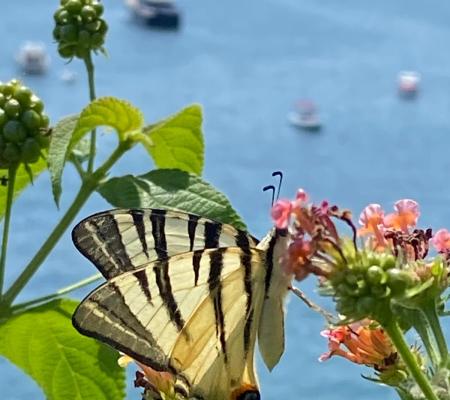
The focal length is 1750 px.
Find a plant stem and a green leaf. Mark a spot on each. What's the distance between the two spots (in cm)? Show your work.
Plant stem: at (91, 98), depth ≈ 42.1 cm
Green leaf: at (170, 194), depth ≈ 39.1 cm
Gap across the image ≈ 3.1 cm
Depth gap = 42.1 - 39.1 = 3.0 cm
Straight-line distance = √(gap across the image² + depth gap²) = √(3.1² + 3.0²) = 4.3 cm
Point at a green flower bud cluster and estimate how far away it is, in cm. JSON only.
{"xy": [369, 285], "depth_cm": 29.7}
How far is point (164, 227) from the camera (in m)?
0.358
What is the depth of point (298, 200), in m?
0.304
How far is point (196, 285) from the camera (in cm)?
34.9
